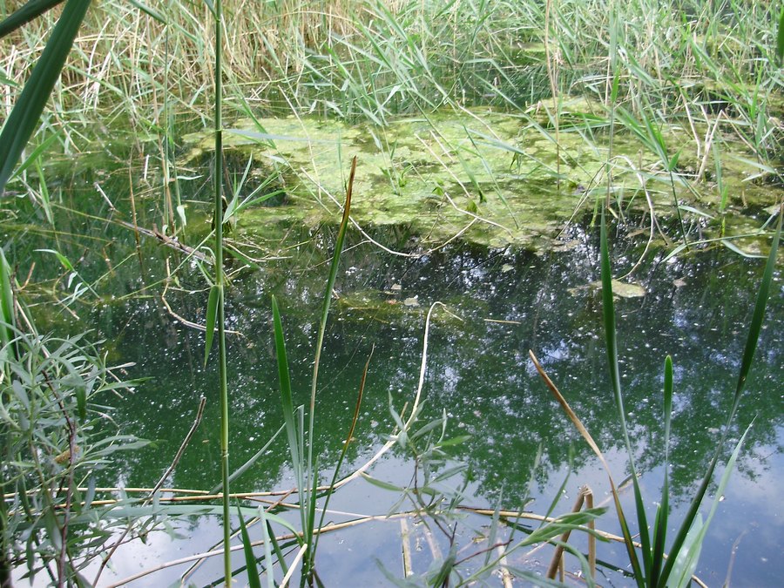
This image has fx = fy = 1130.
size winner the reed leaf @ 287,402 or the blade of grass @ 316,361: the blade of grass
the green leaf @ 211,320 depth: 202cm
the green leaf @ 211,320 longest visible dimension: 15cm
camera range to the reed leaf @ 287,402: 220cm
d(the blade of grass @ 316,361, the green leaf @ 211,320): 31cm
